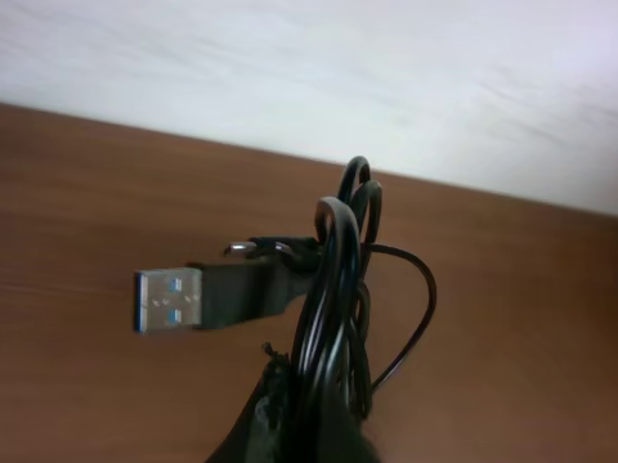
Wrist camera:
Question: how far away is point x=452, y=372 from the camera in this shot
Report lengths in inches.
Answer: 19.5 in.

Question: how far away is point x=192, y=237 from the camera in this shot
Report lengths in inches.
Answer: 19.2 in.

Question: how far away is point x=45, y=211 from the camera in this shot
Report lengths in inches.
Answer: 17.8 in.

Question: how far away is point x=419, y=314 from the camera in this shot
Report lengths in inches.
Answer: 20.6 in.

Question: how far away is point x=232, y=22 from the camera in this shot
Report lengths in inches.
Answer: 17.1 in.

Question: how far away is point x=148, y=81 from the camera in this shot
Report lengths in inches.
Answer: 19.3 in.

